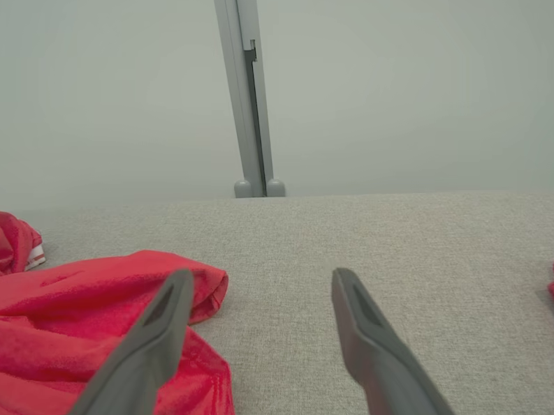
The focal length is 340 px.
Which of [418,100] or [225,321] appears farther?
[418,100]

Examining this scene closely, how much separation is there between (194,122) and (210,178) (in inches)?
4.93

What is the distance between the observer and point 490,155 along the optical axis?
68.0cm

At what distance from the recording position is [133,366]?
66mm

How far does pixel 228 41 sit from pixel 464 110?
0.436 metres

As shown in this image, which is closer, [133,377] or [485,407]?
[133,377]

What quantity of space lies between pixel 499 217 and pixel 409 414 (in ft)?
1.125

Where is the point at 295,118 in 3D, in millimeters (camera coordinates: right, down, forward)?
(32, -170, 685)

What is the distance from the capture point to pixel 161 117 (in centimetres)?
71.7

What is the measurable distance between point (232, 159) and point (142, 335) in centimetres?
69.1

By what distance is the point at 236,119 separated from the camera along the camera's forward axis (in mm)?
708

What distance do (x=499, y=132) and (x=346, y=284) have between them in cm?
69.5

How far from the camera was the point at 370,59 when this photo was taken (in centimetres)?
62.2

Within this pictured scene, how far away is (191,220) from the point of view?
388 millimetres

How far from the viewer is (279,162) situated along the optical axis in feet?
2.416

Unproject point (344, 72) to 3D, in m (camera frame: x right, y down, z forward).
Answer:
(0.114, -0.235, 0.636)

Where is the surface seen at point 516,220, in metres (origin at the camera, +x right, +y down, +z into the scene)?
(0.229, 0.013, 0.342)

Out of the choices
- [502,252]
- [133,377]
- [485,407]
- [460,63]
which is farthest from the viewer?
[460,63]

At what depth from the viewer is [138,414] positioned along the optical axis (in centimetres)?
6.1

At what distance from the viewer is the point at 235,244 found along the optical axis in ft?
1.093

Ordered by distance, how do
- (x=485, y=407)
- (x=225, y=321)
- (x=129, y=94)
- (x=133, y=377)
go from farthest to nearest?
(x=129, y=94), (x=225, y=321), (x=485, y=407), (x=133, y=377)

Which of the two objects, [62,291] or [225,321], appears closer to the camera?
[62,291]

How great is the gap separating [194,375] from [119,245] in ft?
0.708
